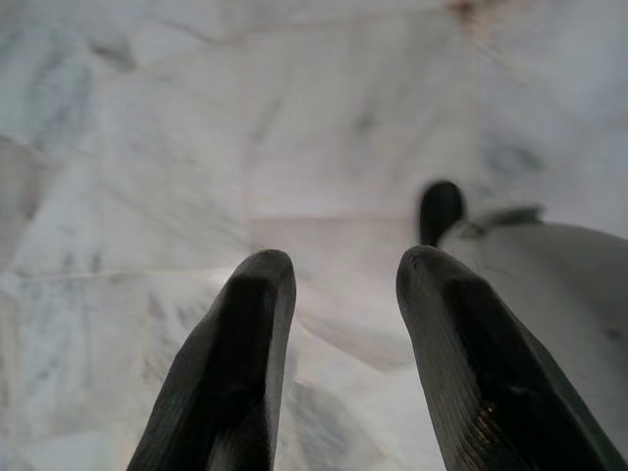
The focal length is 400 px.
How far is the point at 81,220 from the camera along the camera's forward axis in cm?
83.0

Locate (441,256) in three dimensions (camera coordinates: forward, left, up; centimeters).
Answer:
(8.9, -2.8, -0.5)

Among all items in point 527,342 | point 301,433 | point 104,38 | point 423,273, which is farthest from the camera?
point 104,38

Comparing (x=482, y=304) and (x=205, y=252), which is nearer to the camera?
(x=482, y=304)

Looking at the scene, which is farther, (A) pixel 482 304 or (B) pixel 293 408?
(B) pixel 293 408

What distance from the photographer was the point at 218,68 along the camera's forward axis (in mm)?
740

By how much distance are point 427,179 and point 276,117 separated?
0.280 meters

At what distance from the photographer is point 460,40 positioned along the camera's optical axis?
60.0 centimetres

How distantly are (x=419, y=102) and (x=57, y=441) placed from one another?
1.025 metres

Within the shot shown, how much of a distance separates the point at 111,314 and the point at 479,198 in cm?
74.3

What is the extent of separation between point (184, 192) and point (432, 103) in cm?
47.3

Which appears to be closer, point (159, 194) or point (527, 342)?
point (527, 342)

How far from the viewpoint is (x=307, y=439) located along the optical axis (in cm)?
71.2

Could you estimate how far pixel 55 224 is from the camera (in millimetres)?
845

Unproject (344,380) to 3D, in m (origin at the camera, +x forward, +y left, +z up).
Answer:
(0.684, -0.049, -0.249)

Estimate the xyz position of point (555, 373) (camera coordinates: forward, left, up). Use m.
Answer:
(0.062, -0.038, -0.022)

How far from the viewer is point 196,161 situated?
75.7 centimetres

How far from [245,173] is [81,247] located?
1.333ft

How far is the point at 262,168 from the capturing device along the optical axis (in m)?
0.706

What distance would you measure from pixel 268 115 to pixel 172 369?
0.680 metres

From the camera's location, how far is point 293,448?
72.1 cm

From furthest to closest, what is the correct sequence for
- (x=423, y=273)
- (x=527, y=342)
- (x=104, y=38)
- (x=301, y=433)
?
(x=104, y=38) → (x=301, y=433) → (x=423, y=273) → (x=527, y=342)

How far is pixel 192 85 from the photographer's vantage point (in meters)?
0.757
